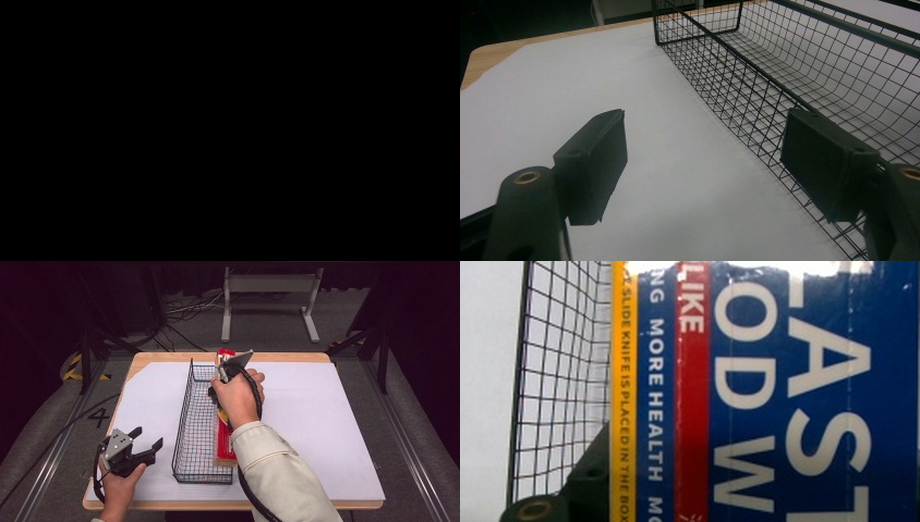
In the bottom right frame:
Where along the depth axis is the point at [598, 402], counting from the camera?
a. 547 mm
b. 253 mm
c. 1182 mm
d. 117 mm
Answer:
b
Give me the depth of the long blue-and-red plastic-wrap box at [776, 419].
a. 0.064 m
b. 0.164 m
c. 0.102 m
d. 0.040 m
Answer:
a
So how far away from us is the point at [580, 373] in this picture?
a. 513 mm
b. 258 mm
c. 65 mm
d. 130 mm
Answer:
b
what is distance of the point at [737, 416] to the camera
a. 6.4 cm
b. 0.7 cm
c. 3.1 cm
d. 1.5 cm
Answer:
a
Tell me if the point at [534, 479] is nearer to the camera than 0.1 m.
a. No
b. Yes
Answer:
a
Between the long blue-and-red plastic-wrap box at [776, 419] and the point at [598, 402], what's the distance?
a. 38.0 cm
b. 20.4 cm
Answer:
b
